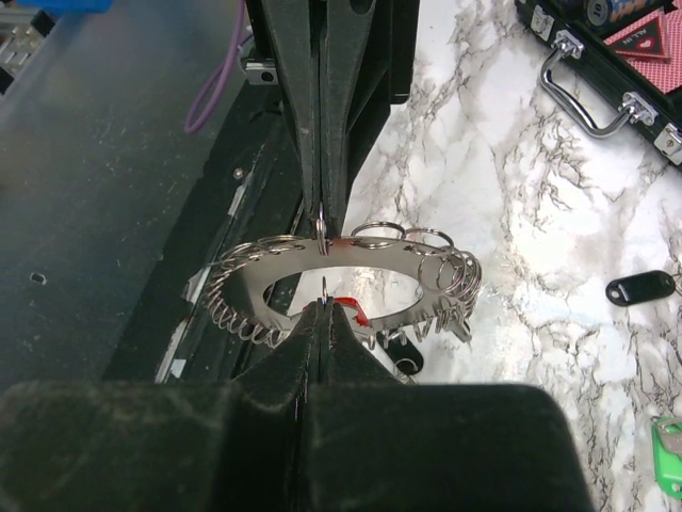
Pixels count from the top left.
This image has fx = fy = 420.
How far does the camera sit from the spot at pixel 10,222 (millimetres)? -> The spot at pixel 10,222 appears at a camera distance of 492 mm.
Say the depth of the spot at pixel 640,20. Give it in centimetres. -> The spot at pixel 640,20 lies at roughly 39.7 cm from the camera.
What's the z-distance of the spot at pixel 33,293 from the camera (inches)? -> Looking through the camera, the spot at pixel 33,293 is about 17.3 in away.
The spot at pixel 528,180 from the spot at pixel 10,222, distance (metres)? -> The distance of the spot at pixel 528,180 from the spot at pixel 10,222 is about 0.577 m.
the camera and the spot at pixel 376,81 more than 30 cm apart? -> No
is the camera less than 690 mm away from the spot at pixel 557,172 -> Yes
